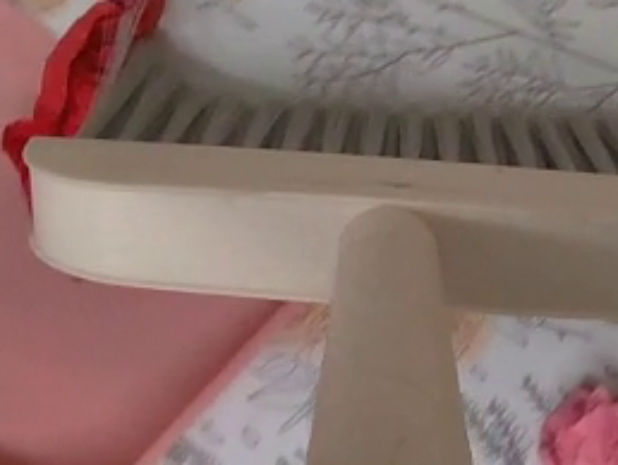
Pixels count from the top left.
What distance is there between the surface at (147, 456) and the red scrap near (82, 70)? 10.5 cm
What distance is there between the surface at (573, 298) and the cream brush near (389, 214)? 4.4 cm
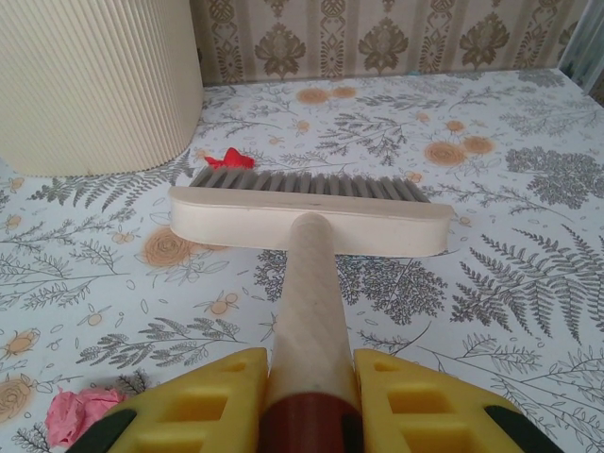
What distance is there between the ribbed cream bin near (95, 85) and the surface at (187, 161)? 10.9 cm
What distance is there between the surface at (115, 51) and the surface at (166, 58)? 5.2 cm
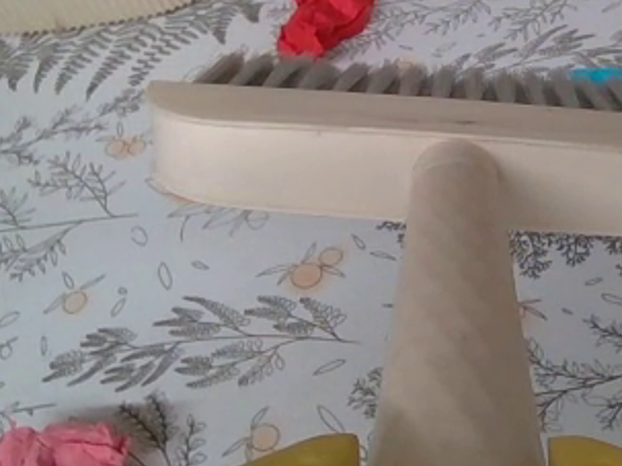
What distance is there between the surface at (561, 122) and the brush near (456, 161)? 3.6 cm
What distance is there between the red scrap near (329, 3) and the surface at (17, 456)? 21.8 cm
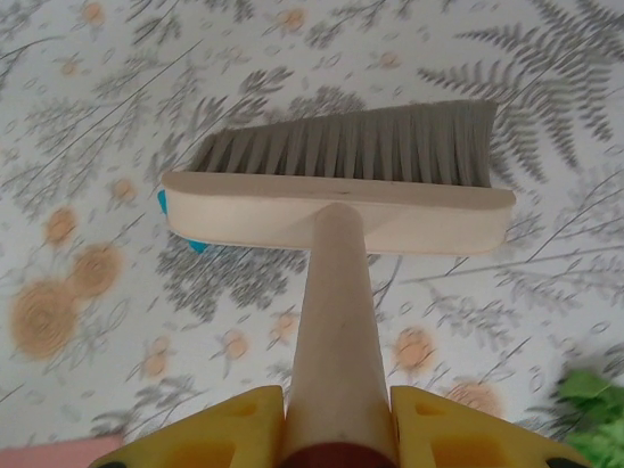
What distance is there between the green scrap near (605, 424) and the cream brush near (337, 213)? 13.8 cm
What distance is there between the surface at (269, 48) and the surface at (405, 177)? 12.7 cm
